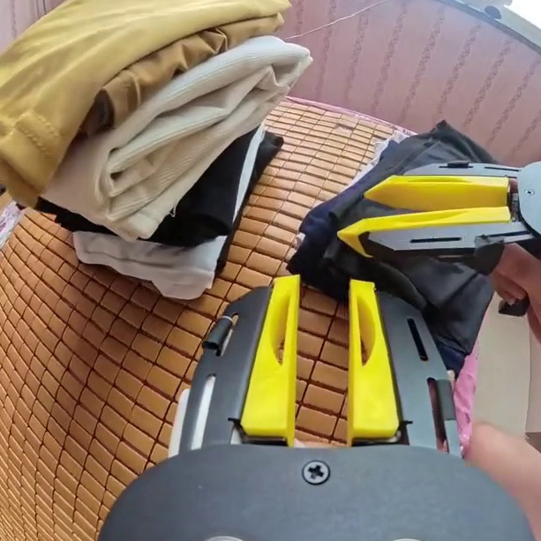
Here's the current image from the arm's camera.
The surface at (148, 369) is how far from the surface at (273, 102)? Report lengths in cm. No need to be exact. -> 32 centimeters
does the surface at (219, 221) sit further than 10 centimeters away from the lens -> yes
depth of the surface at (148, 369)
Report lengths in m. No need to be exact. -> 0.25 meters
